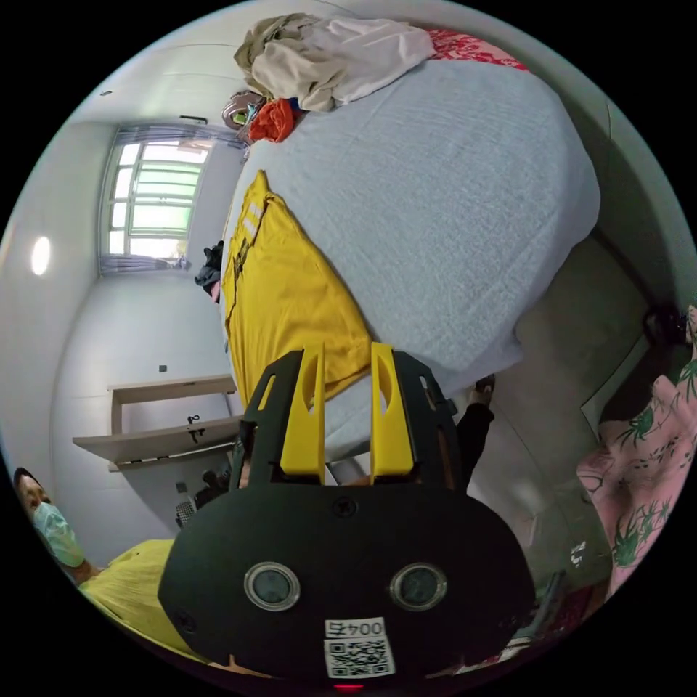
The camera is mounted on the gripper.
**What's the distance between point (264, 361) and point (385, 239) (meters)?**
The vector from point (264, 361) to point (385, 239) has a length of 0.447 meters.

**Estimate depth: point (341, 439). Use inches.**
Relative to the camera, point (341, 439) sits at a depth of 13.1 inches.

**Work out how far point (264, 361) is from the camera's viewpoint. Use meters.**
The estimated depth of point (264, 361) from the camera is 0.536 meters.

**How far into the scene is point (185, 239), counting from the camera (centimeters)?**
From where the picture was taken, point (185, 239) is about 350.2 centimeters away.

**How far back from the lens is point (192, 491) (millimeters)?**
Point (192, 491) has a depth from the camera of 1788 millimeters.

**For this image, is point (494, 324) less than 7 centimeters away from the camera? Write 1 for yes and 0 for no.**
0

